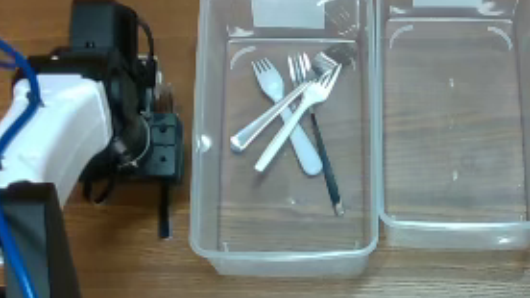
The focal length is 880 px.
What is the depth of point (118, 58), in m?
0.710
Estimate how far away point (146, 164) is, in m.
0.863
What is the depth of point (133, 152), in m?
0.820
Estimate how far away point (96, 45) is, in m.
0.751
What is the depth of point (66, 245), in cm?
53.1
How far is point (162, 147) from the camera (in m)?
0.867
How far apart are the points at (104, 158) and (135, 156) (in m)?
0.029
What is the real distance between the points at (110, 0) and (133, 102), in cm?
9.8
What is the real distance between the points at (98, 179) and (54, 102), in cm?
27.9
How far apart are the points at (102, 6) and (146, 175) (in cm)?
17.4
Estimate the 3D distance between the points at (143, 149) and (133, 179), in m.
0.047
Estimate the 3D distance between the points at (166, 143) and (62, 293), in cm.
37.0
